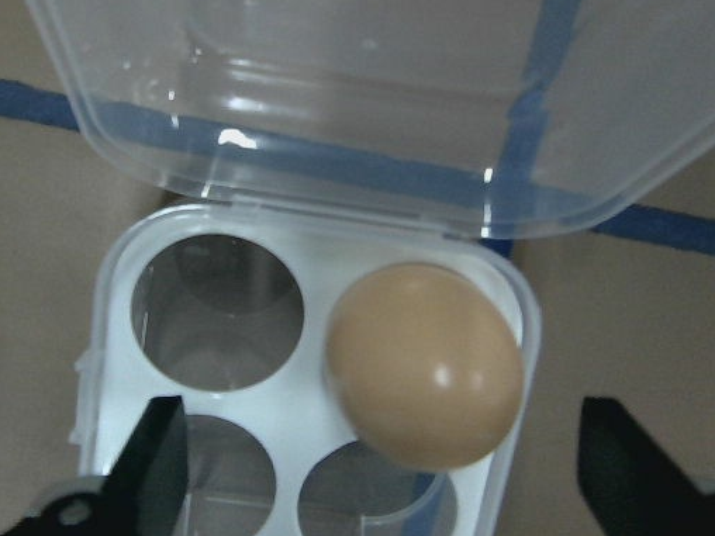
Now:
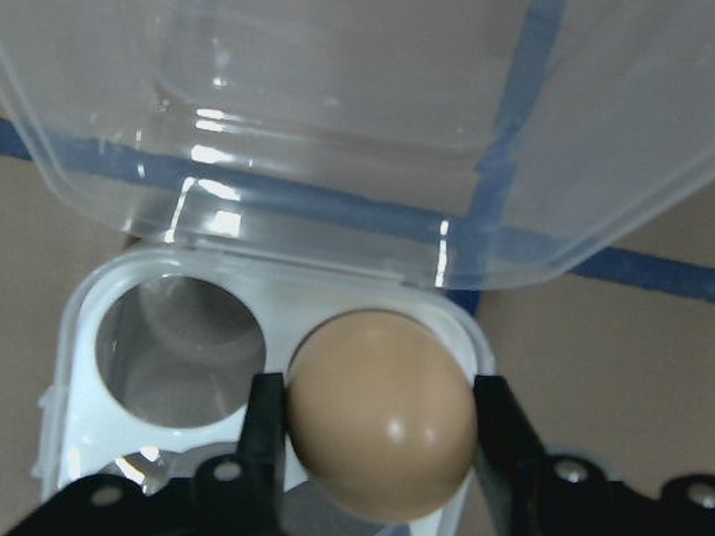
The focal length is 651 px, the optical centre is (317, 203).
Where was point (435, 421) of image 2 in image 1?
moved
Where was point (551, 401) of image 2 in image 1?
hidden
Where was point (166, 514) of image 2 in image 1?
on the gripper
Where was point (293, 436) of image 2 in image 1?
on the gripper
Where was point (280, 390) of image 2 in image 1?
on the gripper
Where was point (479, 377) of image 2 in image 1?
on the gripper
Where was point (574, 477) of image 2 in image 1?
on the gripper
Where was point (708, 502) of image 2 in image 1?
on the gripper
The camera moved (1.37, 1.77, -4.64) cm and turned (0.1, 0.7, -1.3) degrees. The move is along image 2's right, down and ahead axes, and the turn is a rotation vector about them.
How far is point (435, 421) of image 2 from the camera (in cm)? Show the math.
Same point in image 1: it moved, so can't triangulate
Estimated depth ≈ 12.7 cm
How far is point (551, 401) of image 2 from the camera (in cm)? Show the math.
Same point in image 1: hidden, so can't triangulate
Estimated depth ≈ 24.9 cm
